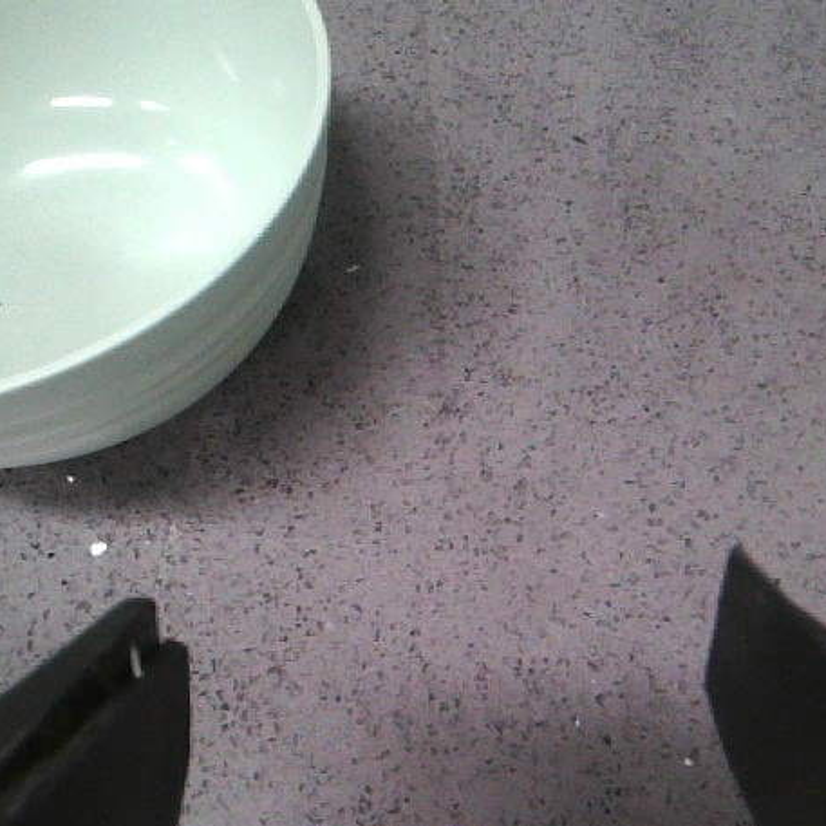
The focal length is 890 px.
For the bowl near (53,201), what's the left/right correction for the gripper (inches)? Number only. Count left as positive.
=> 5.5
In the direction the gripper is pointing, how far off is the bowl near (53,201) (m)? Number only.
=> 0.235
